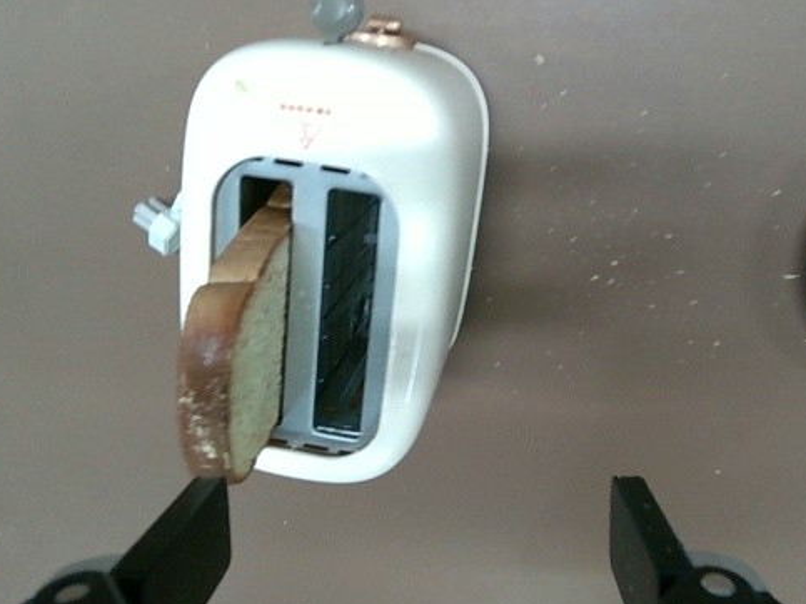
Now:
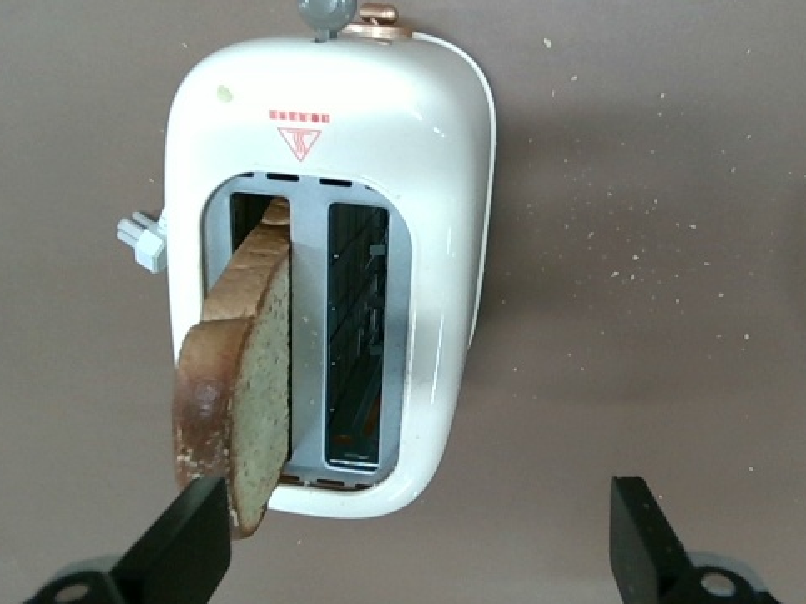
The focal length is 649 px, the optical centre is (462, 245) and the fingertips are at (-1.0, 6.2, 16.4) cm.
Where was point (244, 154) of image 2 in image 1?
[255, 140]
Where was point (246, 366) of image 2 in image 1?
[246, 324]
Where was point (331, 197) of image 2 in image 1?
[330, 183]
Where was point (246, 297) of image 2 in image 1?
[249, 265]
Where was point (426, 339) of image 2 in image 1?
[410, 317]
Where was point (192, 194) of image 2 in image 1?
[206, 175]
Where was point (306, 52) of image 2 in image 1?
[316, 52]
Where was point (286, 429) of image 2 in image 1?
[277, 395]
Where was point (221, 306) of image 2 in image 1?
[226, 270]
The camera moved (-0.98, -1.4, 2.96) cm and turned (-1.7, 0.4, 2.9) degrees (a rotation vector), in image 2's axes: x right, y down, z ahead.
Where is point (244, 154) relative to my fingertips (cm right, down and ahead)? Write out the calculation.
Match in image 1: (255, 140)
Lens distortion: small
Without the rotation = (255, 140) rotated by (1.7, -0.4, -2.9) degrees = (243, 131)
Parallax in y = 131 - 154 = -23 px
Pixels from centre = 131 - 245 = -114 px
Depth = (focal length × move down - pixels from centre × move ahead) / parallax = (649 × (-1.4) - (-114) × 2.96) / (-23) = (-908.6 - (-337.44)) / (-23) = -571.16 / (-23) = 24.8 cm
Right of the camera = (x - centre x) × depth / focal length = (244 - 462) × 24.8 / 649 = -8.3 cm
Down from the camera = (y - centre y) × depth / focal length = (154 - 245) × 24.8 / 649 = -3.5 cm
From the fingertips = (right, down, depth) - fingertips = (-8.3, -3.5, 24.8) - (-1.0, 6.2, 16.4) = (-7.3, -9.7, 8.4) cm
Would the fingertips close on that exact spot? no
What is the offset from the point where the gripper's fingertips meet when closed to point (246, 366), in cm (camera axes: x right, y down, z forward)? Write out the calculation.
Match in image 1: (246, 324)
Lens distortion: small
Without the rotation = (246, 324) rotated by (1.7, -0.4, -2.9) degrees = (245, 316)
Parallax in y = 316 - 366 = -50 px
Pixels from centre = 316 - 245 = 71 px
Depth = (focal length × move down - pixels from centre × move ahead) / parallax = (649 × (-1.4) - 71 × 2.96) / (-50) = (-908.6 - 210.16) / (-50) = -1118.76 / (-50) = 22.4 cm
Right of the camera = (x - centre x) × depth / focal length = (246 - 462) × 22.4 / 649 = -7.5 cm
Down from the camera = (y - centre y) × depth / focal length = (366 - 245) × 22.4 / 649 = 4.2 cm
From the fingertips = (right, down, depth) - fingertips = (-7.5, 4.2, 22.4) - (-1.0, 6.2, 16.4) = (-6.5, -2.0, 6.0) cm
Would the fingertips close on that exact spot? no
